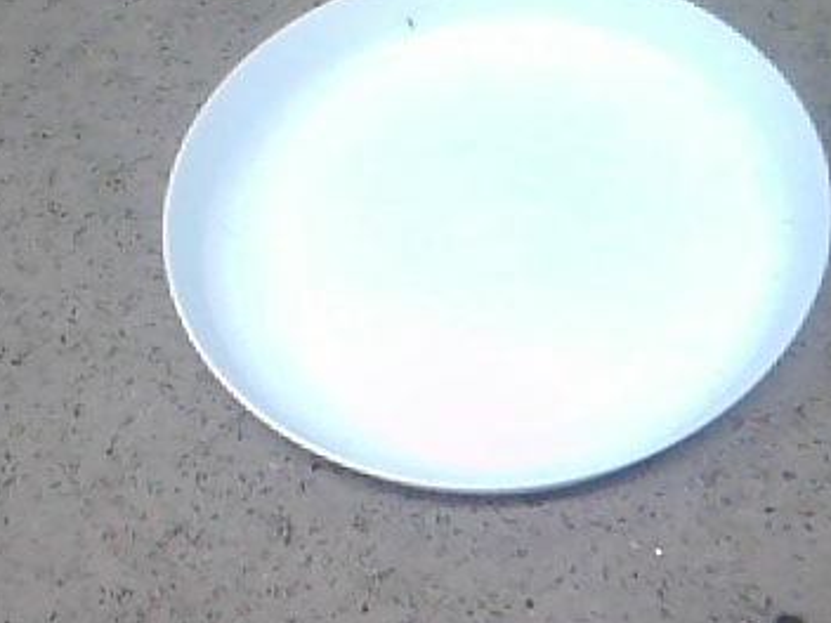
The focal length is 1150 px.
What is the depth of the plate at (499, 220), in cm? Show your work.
Physical size ≈ 18.4 cm
Opposite edges: (164, 227), (829, 227)
Size in the image = 829 - 164 = 665 px
Depth = focal length · physical size / size in the image = 1150 · 18.4 / 665 = 31.8 cm
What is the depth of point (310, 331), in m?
0.330
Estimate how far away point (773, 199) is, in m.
0.330
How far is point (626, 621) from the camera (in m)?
0.283
